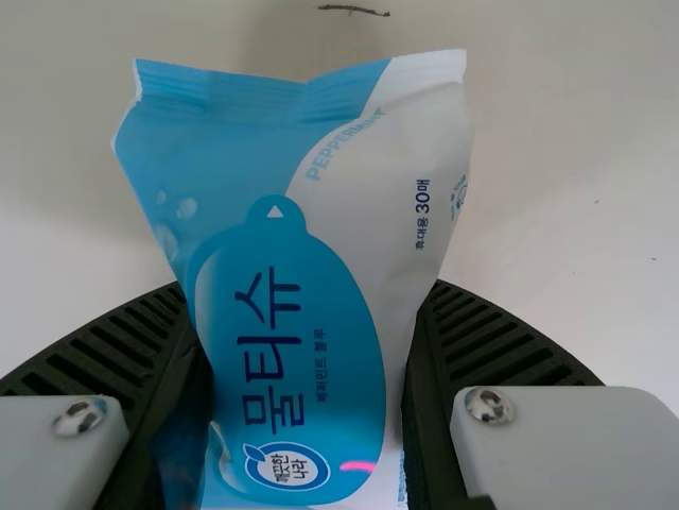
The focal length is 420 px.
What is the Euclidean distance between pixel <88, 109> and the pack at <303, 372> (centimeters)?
11.6 cm
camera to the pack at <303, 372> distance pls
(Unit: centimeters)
8.9 cm
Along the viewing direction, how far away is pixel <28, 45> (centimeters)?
13.1 cm
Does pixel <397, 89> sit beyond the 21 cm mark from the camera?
no
